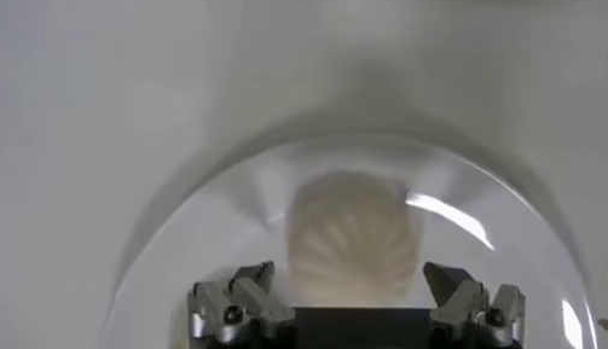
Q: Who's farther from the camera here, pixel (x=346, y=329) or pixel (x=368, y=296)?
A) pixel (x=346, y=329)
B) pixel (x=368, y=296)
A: B) pixel (x=368, y=296)
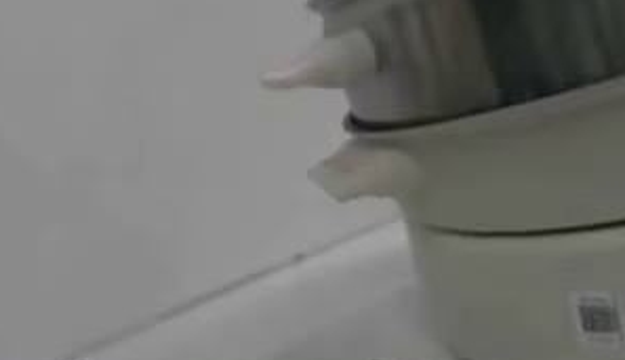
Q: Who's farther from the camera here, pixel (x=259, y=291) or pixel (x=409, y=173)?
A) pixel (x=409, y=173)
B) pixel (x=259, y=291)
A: B) pixel (x=259, y=291)
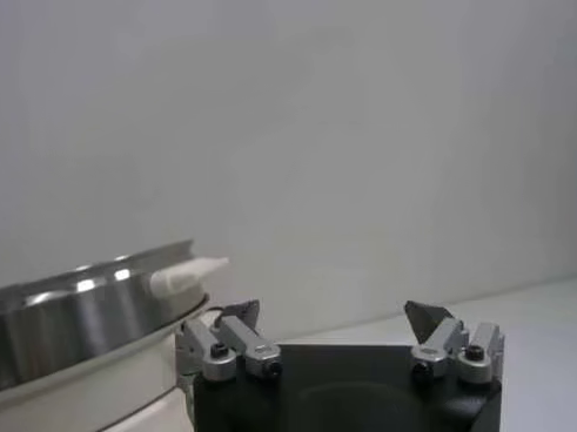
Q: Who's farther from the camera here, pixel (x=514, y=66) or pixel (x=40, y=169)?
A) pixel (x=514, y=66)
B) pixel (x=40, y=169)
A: B) pixel (x=40, y=169)
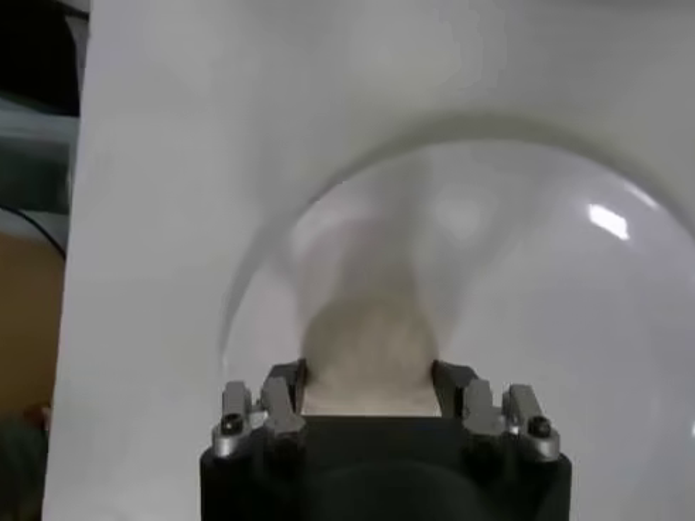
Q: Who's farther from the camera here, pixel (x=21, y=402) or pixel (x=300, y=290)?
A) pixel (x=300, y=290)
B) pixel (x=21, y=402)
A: B) pixel (x=21, y=402)
